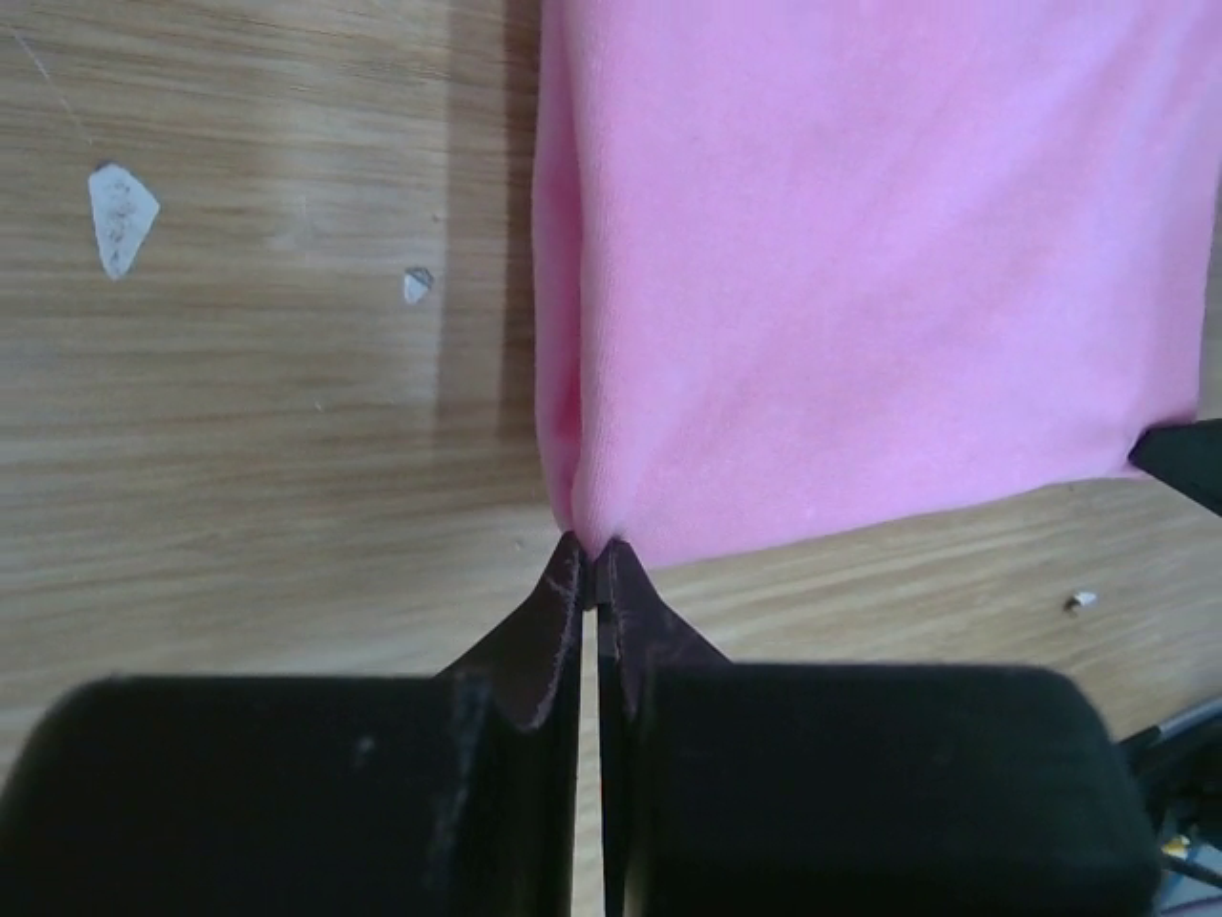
If I'm looking through this camera, how far away is the small white scrap at pixel [125, 205]? Use millimeters.
Roughly 115 millimeters.
how big is the small white scrap at pixel [125, 205] lengthwise
Use millimeters.
Roughly 13 millimeters.
